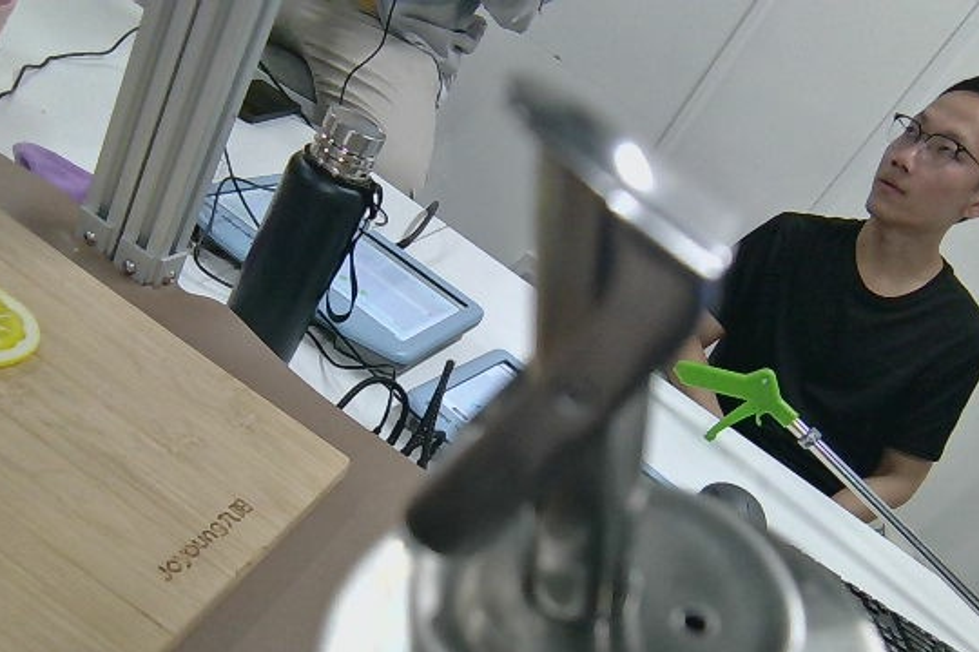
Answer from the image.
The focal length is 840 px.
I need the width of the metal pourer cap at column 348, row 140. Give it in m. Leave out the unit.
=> 0.044
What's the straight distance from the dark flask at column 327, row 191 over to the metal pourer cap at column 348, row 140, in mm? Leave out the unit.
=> 41
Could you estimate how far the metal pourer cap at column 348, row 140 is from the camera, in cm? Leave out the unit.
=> 63.6
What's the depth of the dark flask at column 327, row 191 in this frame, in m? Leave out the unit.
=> 0.641
